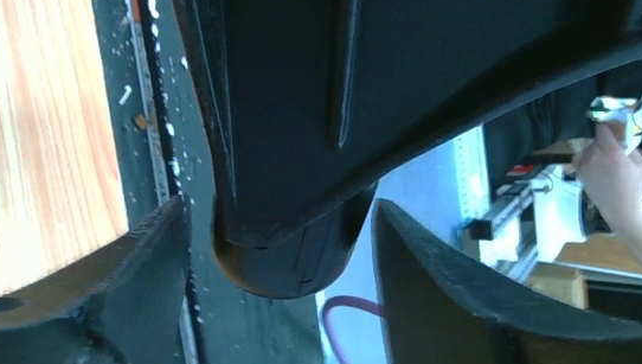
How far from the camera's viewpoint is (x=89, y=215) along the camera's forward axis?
258mm

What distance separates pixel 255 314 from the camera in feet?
1.184

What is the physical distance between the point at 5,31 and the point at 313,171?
7.89 inches

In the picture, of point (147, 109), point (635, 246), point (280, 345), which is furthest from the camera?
point (635, 246)

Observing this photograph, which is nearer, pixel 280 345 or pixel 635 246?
pixel 280 345

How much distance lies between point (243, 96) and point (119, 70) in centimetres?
22.9

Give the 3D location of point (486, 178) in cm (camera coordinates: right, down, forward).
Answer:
(24.9, -0.6, 79.5)

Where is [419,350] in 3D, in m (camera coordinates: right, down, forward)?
(0.019, 0.032, 0.101)

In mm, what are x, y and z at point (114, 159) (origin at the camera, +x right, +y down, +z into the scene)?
(-112, -12, 269)

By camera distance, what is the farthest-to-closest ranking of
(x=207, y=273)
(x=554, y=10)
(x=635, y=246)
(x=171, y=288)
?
(x=635, y=246)
(x=207, y=273)
(x=171, y=288)
(x=554, y=10)

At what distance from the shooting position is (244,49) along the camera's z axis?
0.261ft

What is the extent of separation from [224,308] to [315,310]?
0.330ft

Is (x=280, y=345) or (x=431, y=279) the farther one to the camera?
(x=280, y=345)

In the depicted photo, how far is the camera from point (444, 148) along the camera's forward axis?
66.1 centimetres

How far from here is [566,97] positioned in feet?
3.441

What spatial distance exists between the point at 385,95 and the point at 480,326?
38 millimetres

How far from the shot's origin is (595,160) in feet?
2.959

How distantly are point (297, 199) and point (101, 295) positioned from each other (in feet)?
0.134

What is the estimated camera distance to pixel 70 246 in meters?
0.249

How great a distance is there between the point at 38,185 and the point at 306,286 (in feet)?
0.540

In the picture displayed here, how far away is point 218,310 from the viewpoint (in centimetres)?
33.4

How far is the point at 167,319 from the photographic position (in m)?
0.117

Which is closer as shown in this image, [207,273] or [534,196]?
[207,273]
